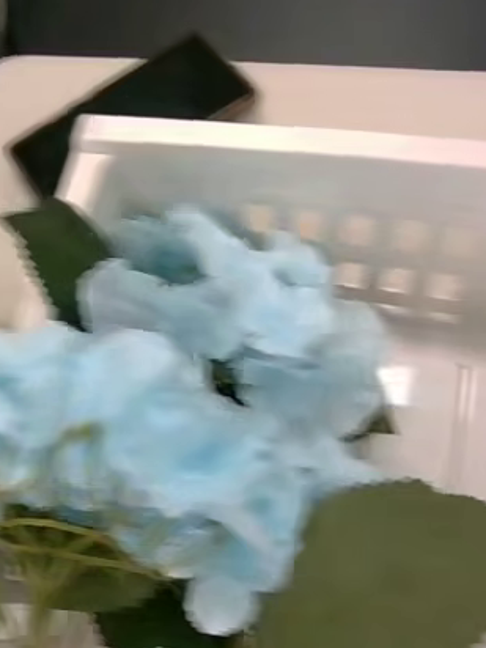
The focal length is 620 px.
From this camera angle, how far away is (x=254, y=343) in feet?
0.78

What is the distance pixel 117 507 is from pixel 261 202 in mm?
169

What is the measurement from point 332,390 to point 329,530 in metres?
0.06

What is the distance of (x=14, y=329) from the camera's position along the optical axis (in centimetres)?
40.4

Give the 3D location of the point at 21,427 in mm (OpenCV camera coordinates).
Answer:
(-77, 36, 210)

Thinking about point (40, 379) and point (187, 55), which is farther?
point (187, 55)

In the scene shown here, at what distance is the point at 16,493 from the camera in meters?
0.21

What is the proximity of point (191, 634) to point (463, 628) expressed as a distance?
0.369 ft

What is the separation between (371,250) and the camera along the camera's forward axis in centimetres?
32.7

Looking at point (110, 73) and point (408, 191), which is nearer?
point (408, 191)

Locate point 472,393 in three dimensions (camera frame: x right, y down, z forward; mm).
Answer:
(129, 40, 352)

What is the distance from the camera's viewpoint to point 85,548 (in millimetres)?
229

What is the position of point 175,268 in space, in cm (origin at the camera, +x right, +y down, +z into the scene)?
(-3.0, -2.4, 27.6)

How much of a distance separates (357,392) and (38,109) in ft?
1.18

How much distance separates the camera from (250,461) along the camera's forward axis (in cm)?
21.8

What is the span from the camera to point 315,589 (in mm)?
247

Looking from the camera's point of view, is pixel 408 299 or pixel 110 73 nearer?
pixel 408 299

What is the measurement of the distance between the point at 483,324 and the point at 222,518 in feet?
0.71

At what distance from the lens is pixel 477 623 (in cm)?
23.2

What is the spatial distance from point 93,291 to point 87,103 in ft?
0.84

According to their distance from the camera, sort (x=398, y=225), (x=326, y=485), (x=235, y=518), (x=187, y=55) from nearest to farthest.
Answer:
(x=235, y=518) → (x=326, y=485) → (x=398, y=225) → (x=187, y=55)

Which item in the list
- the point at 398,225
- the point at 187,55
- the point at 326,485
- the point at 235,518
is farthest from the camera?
the point at 187,55

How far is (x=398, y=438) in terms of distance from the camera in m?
0.34
